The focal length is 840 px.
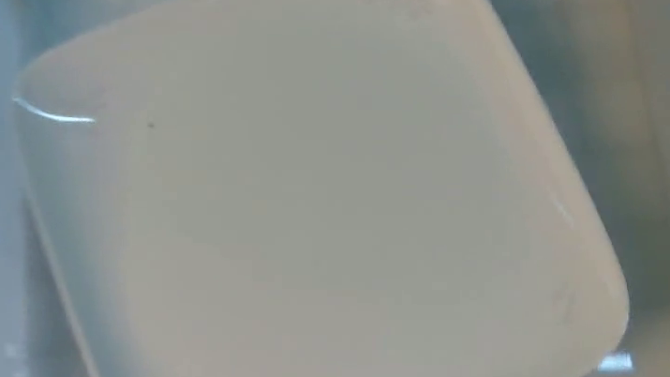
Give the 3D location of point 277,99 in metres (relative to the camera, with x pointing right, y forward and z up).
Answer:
(-0.028, 0.412, 0.043)

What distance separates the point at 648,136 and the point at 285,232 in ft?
0.662

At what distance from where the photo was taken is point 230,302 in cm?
38.8

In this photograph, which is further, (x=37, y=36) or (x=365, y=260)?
(x=37, y=36)

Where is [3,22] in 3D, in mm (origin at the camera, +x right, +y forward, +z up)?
(-177, 453, 88)

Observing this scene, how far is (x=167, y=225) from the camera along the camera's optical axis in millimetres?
398

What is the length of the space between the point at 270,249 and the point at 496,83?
0.130 meters

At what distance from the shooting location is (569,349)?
36.7 centimetres

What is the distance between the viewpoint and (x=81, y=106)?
0.410m

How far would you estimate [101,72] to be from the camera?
41.3cm

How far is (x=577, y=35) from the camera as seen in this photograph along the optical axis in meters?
0.472

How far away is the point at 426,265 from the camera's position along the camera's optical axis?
38.9 centimetres

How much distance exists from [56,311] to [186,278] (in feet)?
0.298

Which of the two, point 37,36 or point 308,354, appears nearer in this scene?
point 308,354

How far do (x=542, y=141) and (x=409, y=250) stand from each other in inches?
3.05

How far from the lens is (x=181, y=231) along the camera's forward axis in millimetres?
397

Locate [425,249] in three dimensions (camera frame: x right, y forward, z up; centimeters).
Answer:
(4.2, 39.1, -2.8)

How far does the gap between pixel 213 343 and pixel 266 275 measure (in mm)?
40

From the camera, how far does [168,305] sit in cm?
38.8

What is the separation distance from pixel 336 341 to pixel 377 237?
5.2 centimetres
